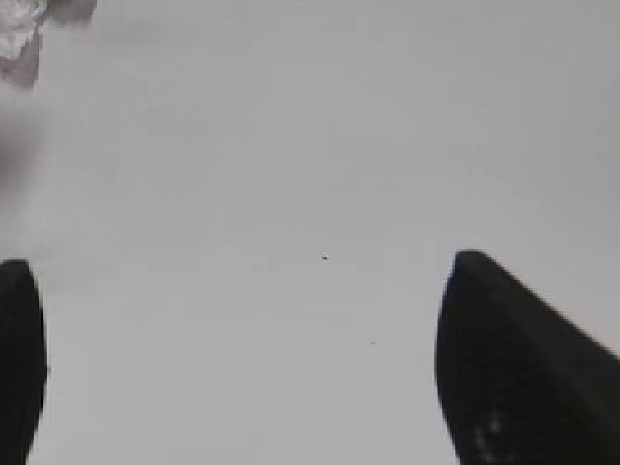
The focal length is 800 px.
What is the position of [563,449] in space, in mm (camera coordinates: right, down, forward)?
(26, 22, 87)

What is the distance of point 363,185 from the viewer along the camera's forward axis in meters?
0.398

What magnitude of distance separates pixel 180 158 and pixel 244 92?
56mm

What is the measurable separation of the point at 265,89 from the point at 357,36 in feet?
0.228

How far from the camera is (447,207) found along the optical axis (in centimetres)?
39.7

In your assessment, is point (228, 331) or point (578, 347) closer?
point (578, 347)

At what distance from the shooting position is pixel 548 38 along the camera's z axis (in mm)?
474

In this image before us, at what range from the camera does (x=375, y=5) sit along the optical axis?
47.4cm

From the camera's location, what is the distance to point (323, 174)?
398 millimetres

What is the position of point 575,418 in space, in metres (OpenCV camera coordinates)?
(0.026, 0.018, 0.083)

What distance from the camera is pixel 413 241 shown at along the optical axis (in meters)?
0.383

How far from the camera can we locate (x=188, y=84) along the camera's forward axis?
1.383ft

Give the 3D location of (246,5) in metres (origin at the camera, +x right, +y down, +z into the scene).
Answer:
(-0.037, -0.133, 0.461)

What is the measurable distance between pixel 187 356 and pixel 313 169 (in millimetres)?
116

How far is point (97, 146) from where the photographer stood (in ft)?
1.283

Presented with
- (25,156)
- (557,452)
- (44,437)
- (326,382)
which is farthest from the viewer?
(25,156)

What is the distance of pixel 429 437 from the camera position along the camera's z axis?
0.332 metres

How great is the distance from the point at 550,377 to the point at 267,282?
0.275 meters

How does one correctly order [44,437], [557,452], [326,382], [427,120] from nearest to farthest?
[557,452]
[44,437]
[326,382]
[427,120]

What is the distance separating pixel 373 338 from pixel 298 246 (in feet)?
0.178

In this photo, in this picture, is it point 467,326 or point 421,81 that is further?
point 421,81

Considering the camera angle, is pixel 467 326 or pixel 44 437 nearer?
pixel 467 326

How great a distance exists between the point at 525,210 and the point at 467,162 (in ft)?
0.122
